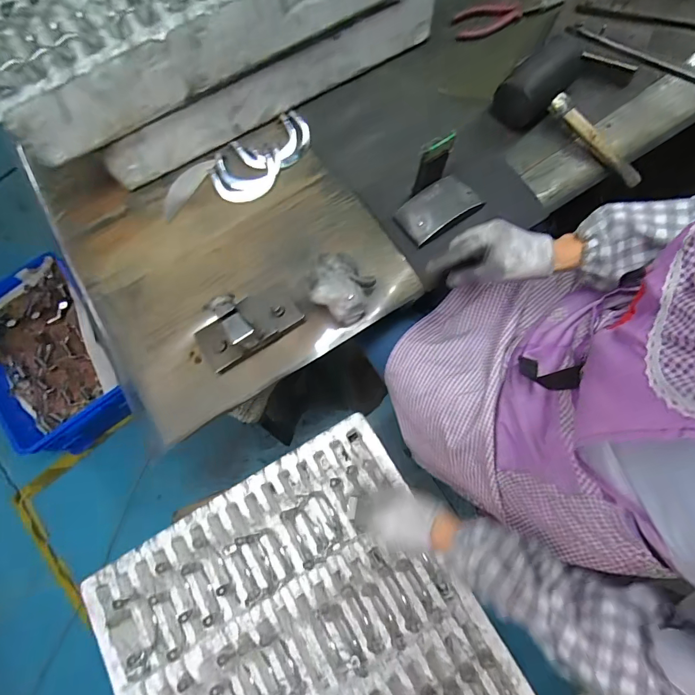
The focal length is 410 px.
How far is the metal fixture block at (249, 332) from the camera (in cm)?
50.1
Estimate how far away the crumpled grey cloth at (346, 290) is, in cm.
52.4
